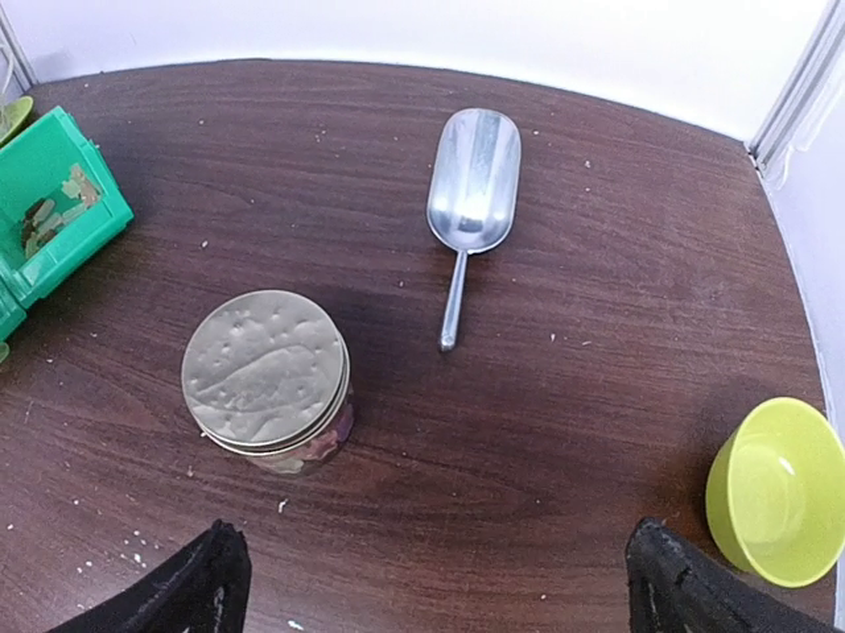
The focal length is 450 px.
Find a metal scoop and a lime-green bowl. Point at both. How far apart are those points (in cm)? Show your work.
Metal scoop: at (479, 150), depth ~ 29.3 cm
Lime-green bowl: at (775, 497), depth ~ 21.7 cm
Gap across the image ~ 30.5 cm
Depth gap = 29.3 - 21.7 = 7.6 cm
Total distance = sqrt(gap across the image**2 + depth gap**2) = sqrt(30.5**2 + 7.6**2) = 31.4 cm
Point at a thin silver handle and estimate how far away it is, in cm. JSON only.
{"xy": [456, 293], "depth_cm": 27.4}
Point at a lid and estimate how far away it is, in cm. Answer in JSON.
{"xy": [266, 359], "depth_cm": 20.0}
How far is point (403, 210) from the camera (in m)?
0.338
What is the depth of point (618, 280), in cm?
31.2
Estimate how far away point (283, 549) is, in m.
0.213
